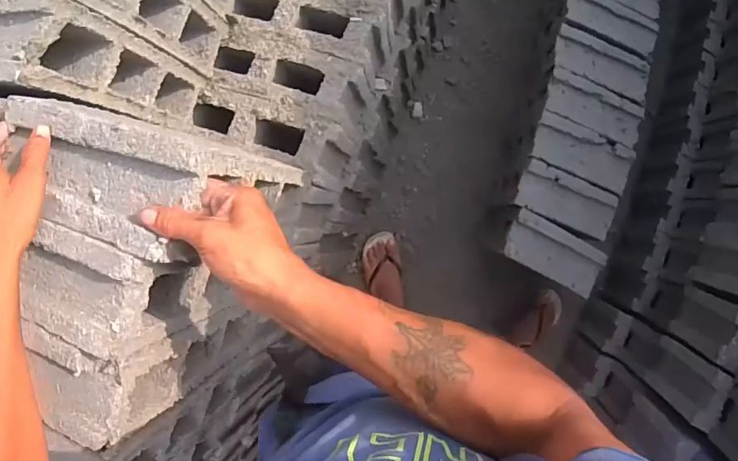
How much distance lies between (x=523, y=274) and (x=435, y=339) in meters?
1.03

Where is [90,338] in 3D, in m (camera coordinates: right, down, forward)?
(-0.226, 0.080, 0.358)

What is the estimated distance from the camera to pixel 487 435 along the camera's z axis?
32.2 centimetres

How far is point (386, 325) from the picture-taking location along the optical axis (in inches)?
13.60

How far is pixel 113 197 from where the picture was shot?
0.37m

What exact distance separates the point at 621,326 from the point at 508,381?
841 mm

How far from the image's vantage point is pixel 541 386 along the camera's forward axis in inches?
12.53

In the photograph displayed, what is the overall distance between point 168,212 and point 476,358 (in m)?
0.24

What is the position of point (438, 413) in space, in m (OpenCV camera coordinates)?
(0.052, 0.128, 0.341)

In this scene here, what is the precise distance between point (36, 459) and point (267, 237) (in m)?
0.24

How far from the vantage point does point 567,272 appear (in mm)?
899

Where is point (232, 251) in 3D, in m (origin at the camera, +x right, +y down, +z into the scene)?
(-0.094, 0.013, 0.340)

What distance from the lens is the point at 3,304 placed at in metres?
0.29

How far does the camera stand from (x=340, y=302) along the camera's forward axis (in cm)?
35.0

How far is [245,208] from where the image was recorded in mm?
365

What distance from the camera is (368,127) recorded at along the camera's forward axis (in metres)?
0.94

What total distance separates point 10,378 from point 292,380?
339mm
